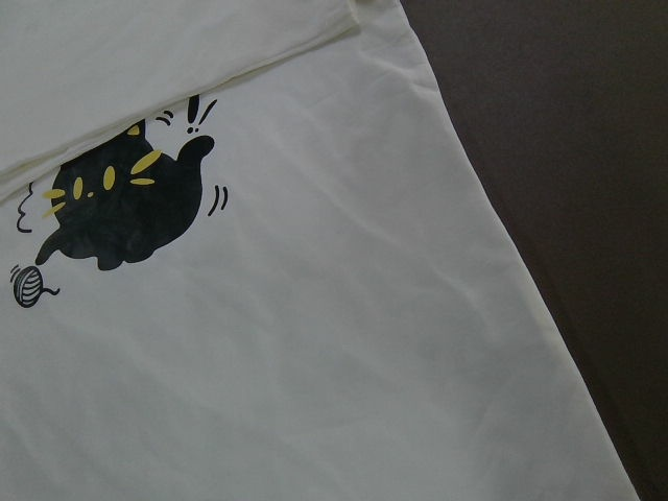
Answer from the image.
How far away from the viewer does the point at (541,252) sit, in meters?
0.242 meters
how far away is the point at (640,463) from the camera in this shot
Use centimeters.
20.4 centimeters
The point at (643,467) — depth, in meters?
0.204 meters
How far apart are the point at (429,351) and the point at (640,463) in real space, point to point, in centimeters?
10.0 centimeters
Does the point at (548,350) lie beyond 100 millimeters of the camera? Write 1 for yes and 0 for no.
1
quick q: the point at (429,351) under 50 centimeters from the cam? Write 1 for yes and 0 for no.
1
